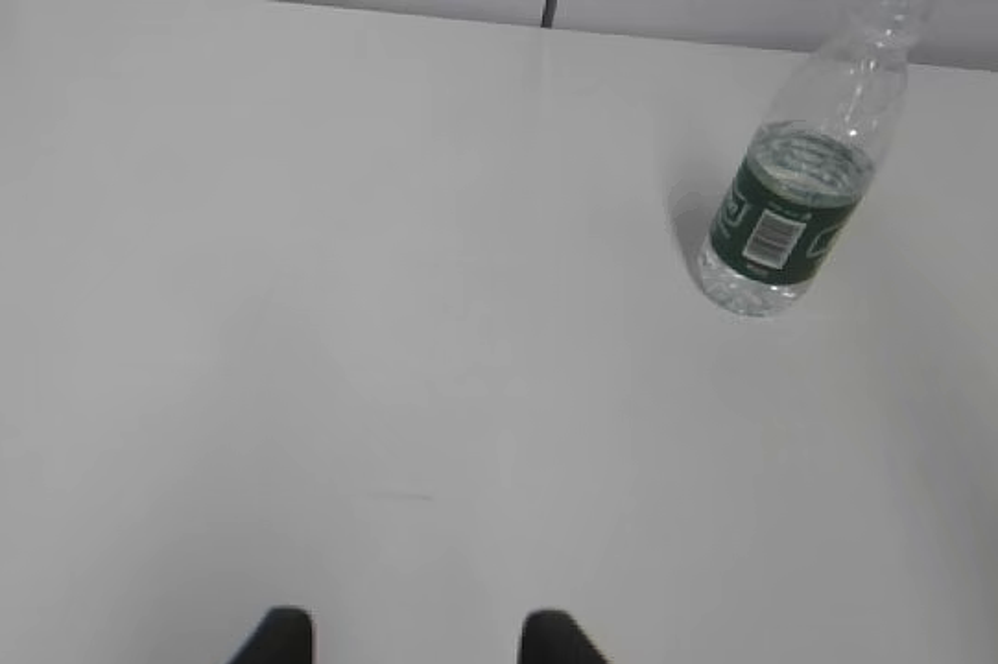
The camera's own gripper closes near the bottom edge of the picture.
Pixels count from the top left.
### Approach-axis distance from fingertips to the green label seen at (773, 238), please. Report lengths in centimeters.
approx. 35.2 cm

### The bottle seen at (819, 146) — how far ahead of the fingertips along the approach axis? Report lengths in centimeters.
approx. 34.1 cm

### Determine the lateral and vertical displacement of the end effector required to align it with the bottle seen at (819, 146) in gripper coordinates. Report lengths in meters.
right 0.187 m; up 0.035 m

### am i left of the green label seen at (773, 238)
yes

